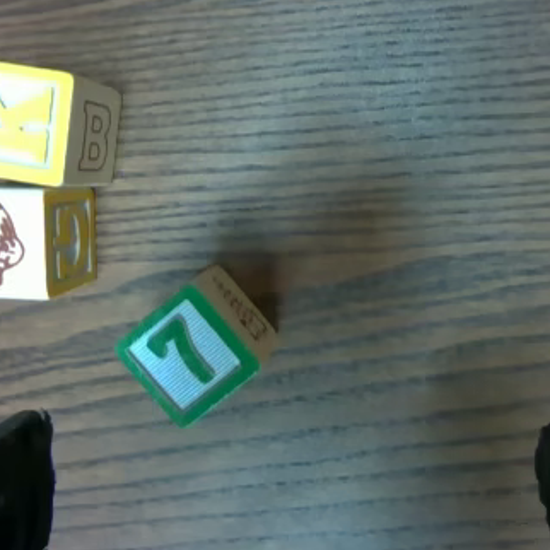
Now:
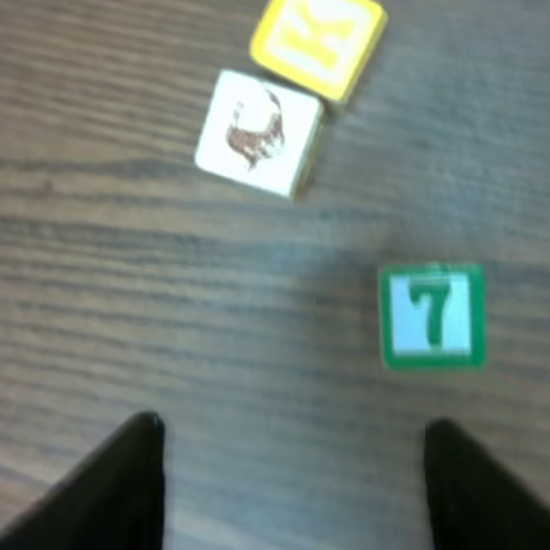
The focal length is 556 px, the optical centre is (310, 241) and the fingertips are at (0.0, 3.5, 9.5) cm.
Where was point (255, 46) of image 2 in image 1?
out of view
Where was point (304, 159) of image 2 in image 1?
[57, 251]
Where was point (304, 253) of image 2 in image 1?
[119, 333]
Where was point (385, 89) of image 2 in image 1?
[142, 143]
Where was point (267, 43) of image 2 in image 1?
out of view
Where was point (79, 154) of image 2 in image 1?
out of view
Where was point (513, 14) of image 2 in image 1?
[245, 24]
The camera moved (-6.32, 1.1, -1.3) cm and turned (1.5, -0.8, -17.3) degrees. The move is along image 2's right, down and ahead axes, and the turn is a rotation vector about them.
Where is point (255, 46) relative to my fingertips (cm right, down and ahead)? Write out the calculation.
Match in image 1: out of view, so can't triangulate
Estimated depth ≈ 15.8 cm
Right of the camera = (x − centre x) × depth / focal length = (255 − 310) × 15.8 / 556 = -1.6 cm
Down from the camera = (y − centre y) × depth / focal length = (46 − 241) × 15.8 / 556 = -5.5 cm
From the fingertips = (right, down, depth) − fingertips = (-1.6, -5.5, 15.8) − (0.0, 3.5, 9.5) = (-1.6, -9.0, 6.3) cm
Between the fingers? no
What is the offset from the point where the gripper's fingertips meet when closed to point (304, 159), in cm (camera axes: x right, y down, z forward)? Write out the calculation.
Match in image 1: (57, 251)
Lens distortion: small
With the camera's turn undone = (57, 251) rotated by (-1.5, 0.8, 17.3) degrees = (73, 191)
Shift in x = 73 − 304 = -231 px
Pixels from centre = 73 − 310 = -237 px
Depth = (focal length × move right − pixels from centre × move ahead) / shift = (556 × (-6.32) − (-237) × (-1.3)) / (-231) = (-3513.92 − 308.1) / (-231) = -3822.02 / (-231) = 16.5 cm
Right of the camera = (x − centre x) × depth / focal length = (304 − 310) × 16.5 / 556 = -0.2 cm
Down from the camera = (y − centre y) × depth / focal length = (159 − 241) × 16.5 / 556 = -2.4 cm
From the fingertips = (right, down, depth) − fingertips = (-0.2, -2.4, 16.5) − (0.0, 3.5, 9.5) = (-0.2, -5.9, 7.0) cm
Between the fingers? no
